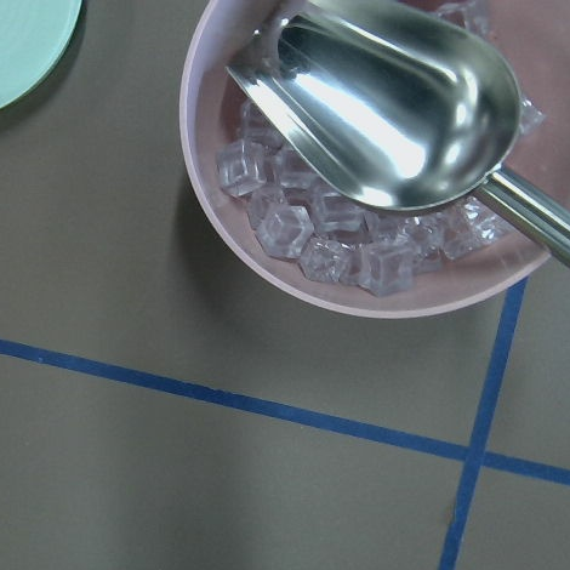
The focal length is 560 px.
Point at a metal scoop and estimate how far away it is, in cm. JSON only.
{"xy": [393, 100], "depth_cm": 28.3}
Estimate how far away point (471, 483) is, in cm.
35.7
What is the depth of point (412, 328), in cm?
35.8
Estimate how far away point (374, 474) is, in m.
0.36
